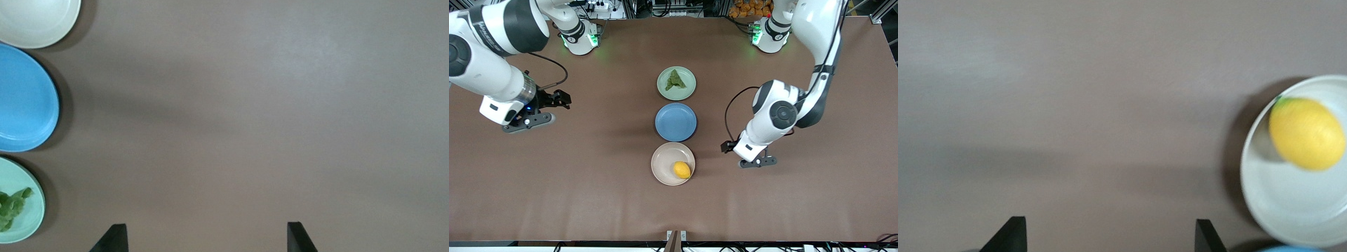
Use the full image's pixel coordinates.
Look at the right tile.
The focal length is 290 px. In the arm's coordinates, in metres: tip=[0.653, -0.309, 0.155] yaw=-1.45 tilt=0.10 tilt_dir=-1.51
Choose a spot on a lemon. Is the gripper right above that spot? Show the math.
Lemon: pixel (1307, 134)
Going straight down, the gripper lands at: (1106, 168)
Gap right in the picture: about 0.186 m
Gap up in the picture: about 0.040 m
Picture right, in the arm's axes = (cos(yaw), sin(yaw)) = (cos(-1.45), sin(-1.45)) = (0.121, -0.993)
Picture up, in the arm's axes = (-sin(yaw), cos(yaw)) = (0.993, 0.121)
Move = gap right * picture right + gap up * picture up = 0.186 * (0.121, -0.993) + 0.040 * (0.993, 0.121) = (0.062, -0.180) m
Goal = tip + move = (0.653, -0.309) + (0.062, -0.180) = (0.715, -0.489) m
Length of the move = sqrt(0.062^2 + (-0.180)^2) = 0.190 m
Lined up (within 0.02 m)? 0.190 >= 0.02, so no
